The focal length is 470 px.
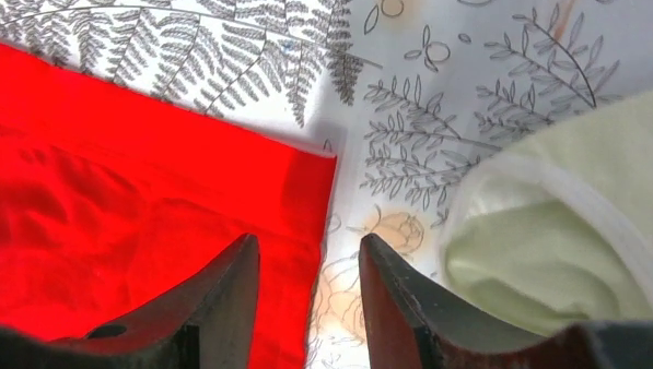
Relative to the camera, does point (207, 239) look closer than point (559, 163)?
No

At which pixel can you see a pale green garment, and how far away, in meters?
(597, 192), 0.130 meters

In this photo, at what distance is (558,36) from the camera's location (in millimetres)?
134

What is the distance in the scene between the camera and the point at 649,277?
0.13m

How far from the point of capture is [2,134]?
0.20 metres

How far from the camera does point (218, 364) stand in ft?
0.28

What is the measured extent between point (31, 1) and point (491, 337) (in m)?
0.20

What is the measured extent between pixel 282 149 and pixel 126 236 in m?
0.09

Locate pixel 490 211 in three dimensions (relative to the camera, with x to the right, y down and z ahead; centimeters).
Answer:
(5.2, 0.9, 15.3)

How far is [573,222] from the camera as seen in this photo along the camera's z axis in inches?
5.50

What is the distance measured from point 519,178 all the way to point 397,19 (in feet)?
0.20

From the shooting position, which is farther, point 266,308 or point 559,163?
point 266,308

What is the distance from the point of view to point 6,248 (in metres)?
0.21

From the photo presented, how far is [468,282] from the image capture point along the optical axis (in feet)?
0.54

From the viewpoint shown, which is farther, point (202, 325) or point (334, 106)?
point (334, 106)

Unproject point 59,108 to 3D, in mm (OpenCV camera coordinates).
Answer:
(-110, -31, 189)

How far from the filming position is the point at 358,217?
174mm

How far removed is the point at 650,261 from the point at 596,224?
0.02 m
